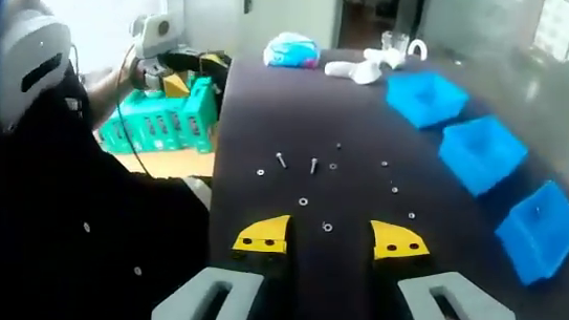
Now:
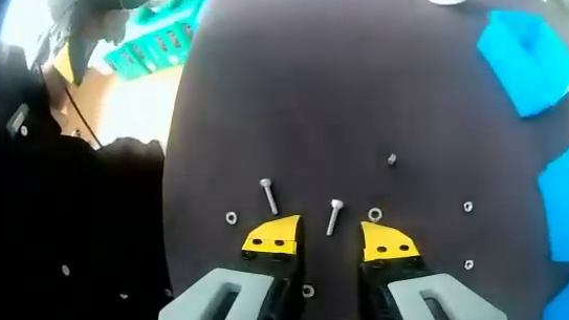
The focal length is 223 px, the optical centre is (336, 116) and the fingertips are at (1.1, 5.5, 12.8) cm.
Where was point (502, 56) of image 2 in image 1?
[399, 100]
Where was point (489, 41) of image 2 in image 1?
[391, 95]
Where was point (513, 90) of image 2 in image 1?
[411, 116]
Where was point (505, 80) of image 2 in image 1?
[405, 113]
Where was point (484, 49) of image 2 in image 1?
[390, 101]
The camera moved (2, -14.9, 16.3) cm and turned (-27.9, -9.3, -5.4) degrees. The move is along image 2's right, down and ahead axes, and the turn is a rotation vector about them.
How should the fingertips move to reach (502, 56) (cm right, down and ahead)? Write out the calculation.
Match in image 1: (399, 100)
Lens distortion: too large to triangulate
Estimated depth ≈ 19.3 cm
Right of the camera ≈ 18.7 cm
Down from the camera ≈ -6.8 cm
Offset = (right, down, depth) - fingertips = (18.7, -6.8, 19.3) - (1.1, 5.5, 12.8) = (17.6, -12.3, 6.5) cm
Would the fingertips close on that exact spot? no
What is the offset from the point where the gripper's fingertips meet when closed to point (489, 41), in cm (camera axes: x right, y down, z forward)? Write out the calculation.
Match in image 1: (391, 95)
Lens distortion: too large to triangulate
Estimated depth ≈ 20.3 cm
Right of the camera ≈ 17.8 cm
Down from the camera ≈ -8.7 cm
Offset = (right, down, depth) - fingertips = (17.8, -8.7, 20.3) - (1.1, 5.5, 12.8) = (16.7, -14.2, 7.5) cm
Would the fingertips close on that exact spot? no
